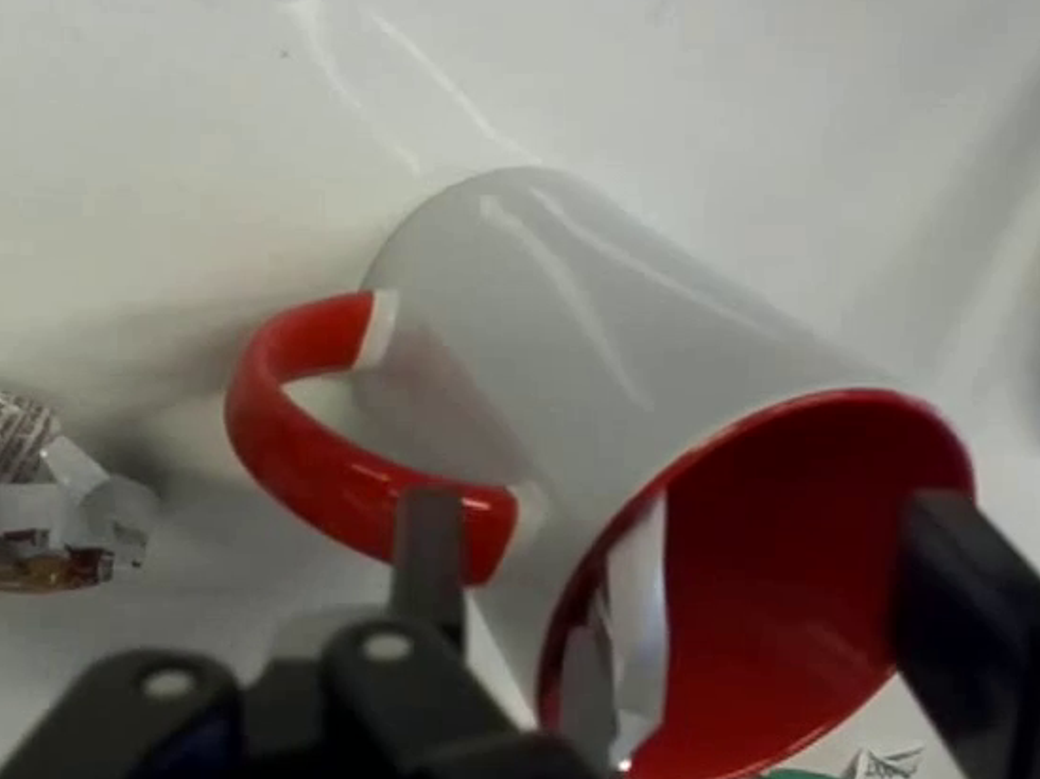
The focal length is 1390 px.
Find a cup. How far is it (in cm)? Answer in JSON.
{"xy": [592, 386], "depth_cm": 23.6}
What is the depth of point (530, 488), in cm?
22.9
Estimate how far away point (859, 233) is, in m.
0.356
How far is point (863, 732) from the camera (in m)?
0.485
